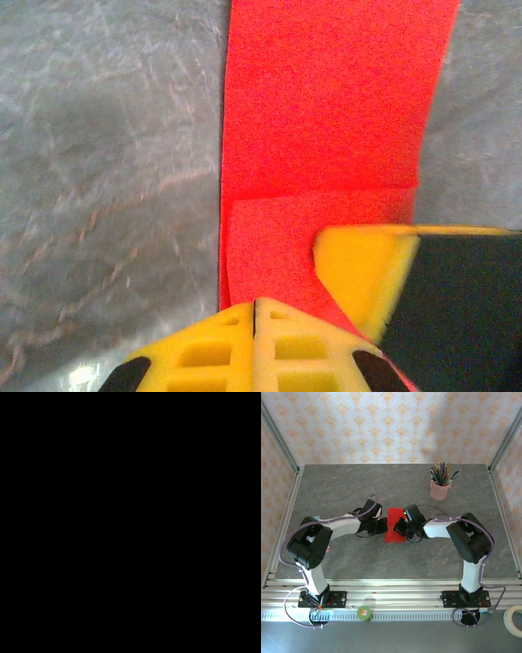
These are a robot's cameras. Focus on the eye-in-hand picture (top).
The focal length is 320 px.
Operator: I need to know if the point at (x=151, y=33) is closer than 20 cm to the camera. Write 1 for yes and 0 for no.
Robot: 1
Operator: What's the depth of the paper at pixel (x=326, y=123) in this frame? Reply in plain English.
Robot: Approximately 11.8 cm.
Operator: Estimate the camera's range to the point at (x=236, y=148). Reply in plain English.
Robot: 10.3 cm, roughly.
